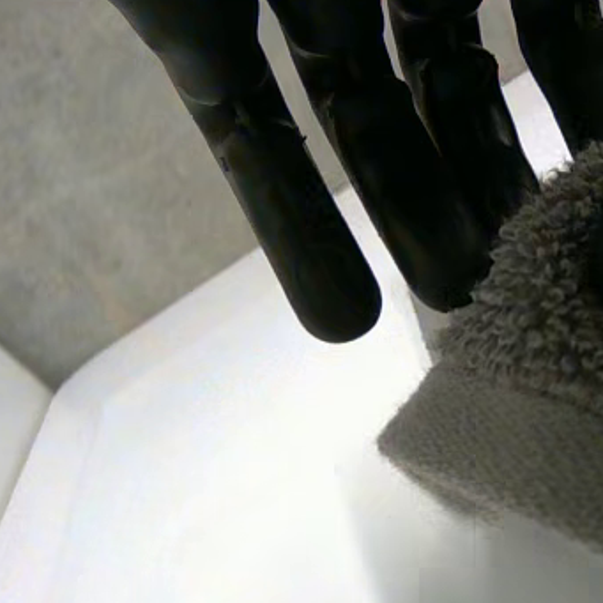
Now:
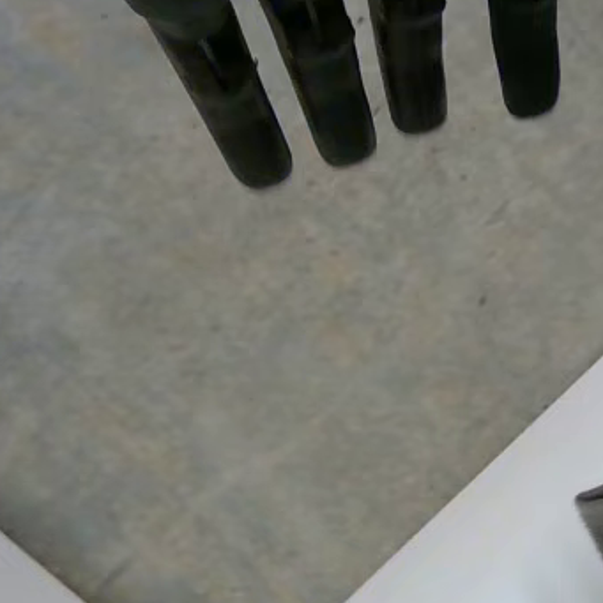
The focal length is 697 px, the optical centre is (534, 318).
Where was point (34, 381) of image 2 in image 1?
out of view
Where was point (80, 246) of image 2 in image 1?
out of view
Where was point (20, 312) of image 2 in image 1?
out of view
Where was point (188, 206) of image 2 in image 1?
out of view
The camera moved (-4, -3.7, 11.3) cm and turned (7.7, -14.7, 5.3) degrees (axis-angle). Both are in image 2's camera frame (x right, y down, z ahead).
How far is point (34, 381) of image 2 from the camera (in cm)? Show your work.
In image 1: out of view, so can't triangulate
Depth by eye: about 48.8 cm
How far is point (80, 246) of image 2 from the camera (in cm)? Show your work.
In image 1: out of view, so can't triangulate
Depth by eye: about 48.7 cm
